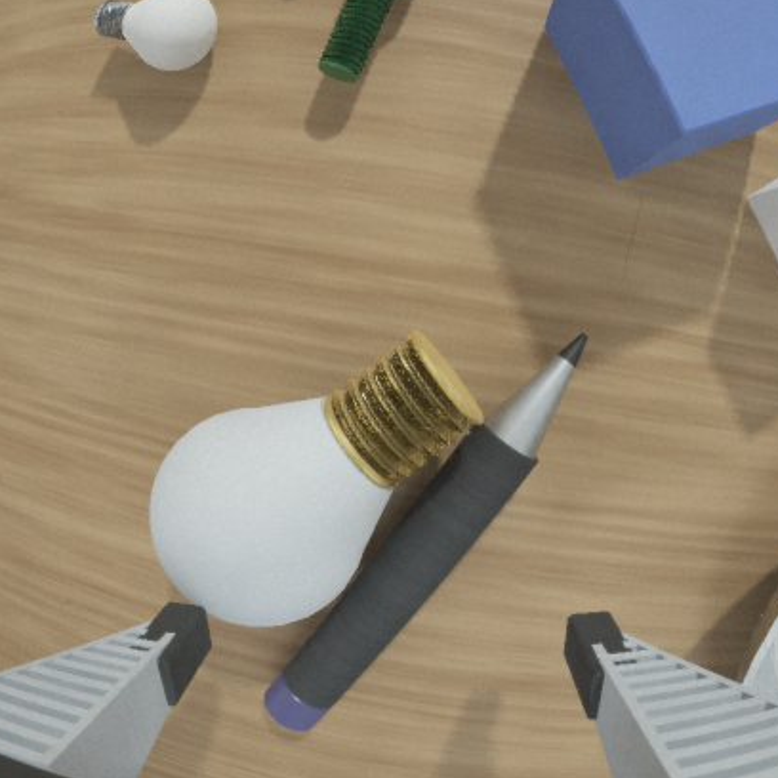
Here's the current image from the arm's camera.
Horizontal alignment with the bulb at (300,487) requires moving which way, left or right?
left
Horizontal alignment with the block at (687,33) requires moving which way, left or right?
right
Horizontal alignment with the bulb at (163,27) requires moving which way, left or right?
left
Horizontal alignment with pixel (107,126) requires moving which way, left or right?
left
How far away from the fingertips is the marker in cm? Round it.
3 centimeters
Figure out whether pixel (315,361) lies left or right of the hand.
left
